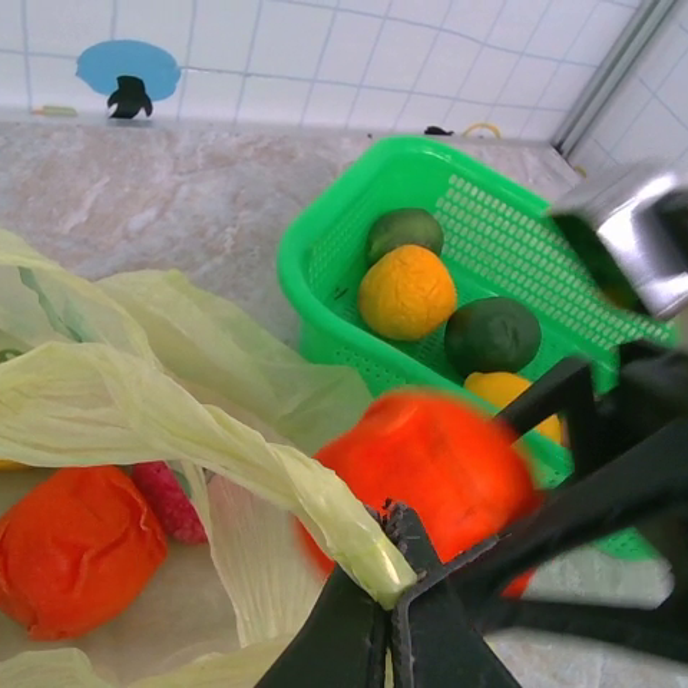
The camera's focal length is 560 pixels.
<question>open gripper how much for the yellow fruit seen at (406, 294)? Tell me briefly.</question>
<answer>About 7.4 centimeters.</answer>
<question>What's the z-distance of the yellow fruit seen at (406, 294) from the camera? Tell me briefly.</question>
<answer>Its depth is about 41.3 centimeters.</answer>
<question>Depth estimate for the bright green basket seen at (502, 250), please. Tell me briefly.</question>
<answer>Roughly 51.8 centimeters from the viewpoint.</answer>
